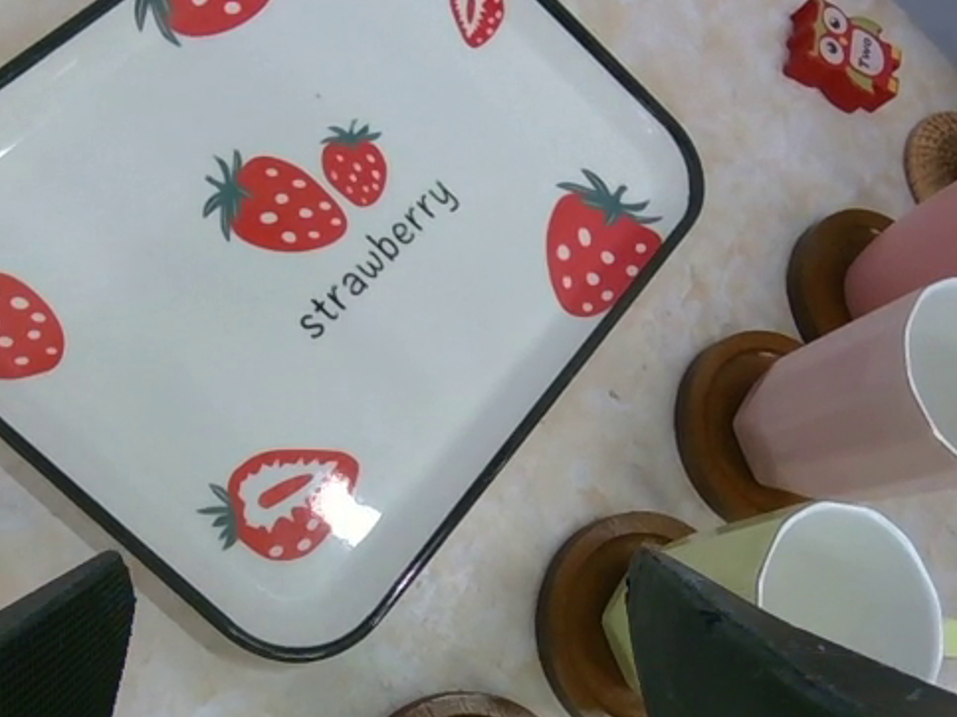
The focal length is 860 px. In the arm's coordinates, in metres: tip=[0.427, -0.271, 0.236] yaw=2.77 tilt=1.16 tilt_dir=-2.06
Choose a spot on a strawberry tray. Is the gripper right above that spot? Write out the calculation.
Strawberry tray: at (262, 246)
Going straight down, the gripper lands at: (239, 647)
Error right in the image ≈ 0.002 m
Error up in the image ≈ 0.176 m
Image right, in the arm's axes = (cos(yaw), sin(yaw)) = (cos(2.77), sin(2.77)) = (-0.932, 0.363)
Image up, in the arm's axes = (-sin(yaw), cos(yaw)) = (-0.363, -0.932)
Move = error right × image right + error up × image up = 0.002 × (-0.932, 0.363) + 0.176 × (-0.363, -0.932) = (-0.066, -0.163) m
Target = tip + move = (0.427, -0.271) + (-0.066, -0.163) = (0.361, -0.434) m
Length of the move = √((-0.066)² + (-0.163)²) = 0.176 m
Lined up (within 0.02 m)? 0.176 ≥ 0.02, so no
